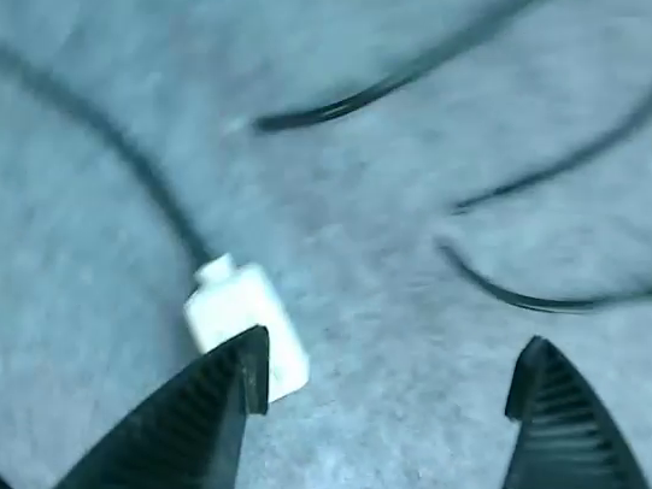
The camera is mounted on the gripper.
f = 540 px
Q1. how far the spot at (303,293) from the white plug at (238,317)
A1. 3 cm.

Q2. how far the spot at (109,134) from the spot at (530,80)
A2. 15 cm.

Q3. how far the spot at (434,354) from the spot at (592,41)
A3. 13 cm.

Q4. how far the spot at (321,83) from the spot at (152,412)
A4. 13 cm.

